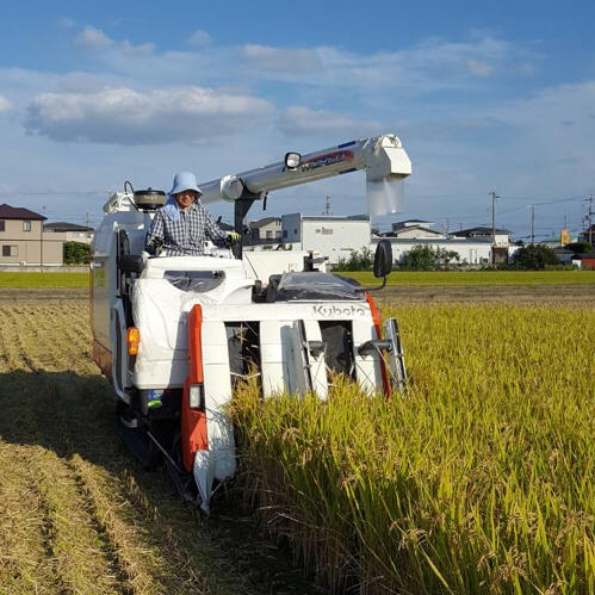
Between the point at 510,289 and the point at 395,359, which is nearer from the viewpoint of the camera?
the point at 395,359

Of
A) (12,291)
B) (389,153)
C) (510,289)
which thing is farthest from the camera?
(510,289)

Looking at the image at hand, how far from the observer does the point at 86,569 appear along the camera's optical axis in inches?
183

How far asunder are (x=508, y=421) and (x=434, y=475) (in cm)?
188

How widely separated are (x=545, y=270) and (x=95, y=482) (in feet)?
228

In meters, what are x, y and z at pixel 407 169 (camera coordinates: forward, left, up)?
(6.55, -0.90, 1.05)

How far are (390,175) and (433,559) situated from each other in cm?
380

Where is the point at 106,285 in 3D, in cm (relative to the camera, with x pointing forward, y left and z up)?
(779, 189, 12)

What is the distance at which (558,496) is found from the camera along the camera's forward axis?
12.1 ft

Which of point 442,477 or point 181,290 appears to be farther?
point 181,290

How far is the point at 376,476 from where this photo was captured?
3990mm

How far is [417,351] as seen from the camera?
991 cm

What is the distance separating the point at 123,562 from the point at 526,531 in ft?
8.64

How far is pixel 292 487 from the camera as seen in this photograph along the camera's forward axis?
4746 millimetres

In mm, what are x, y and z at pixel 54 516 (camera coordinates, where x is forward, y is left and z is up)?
(5514, 1691, -1524)

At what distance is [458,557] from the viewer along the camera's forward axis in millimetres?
3242

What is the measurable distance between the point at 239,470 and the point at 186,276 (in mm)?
1881

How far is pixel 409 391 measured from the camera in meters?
5.95

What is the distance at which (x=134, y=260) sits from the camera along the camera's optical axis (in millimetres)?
6741

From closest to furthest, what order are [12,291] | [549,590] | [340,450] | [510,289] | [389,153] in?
1. [549,590]
2. [340,450]
3. [389,153]
4. [12,291]
5. [510,289]

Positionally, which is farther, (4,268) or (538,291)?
(4,268)

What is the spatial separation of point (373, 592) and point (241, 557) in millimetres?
1211

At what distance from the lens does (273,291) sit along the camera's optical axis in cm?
662
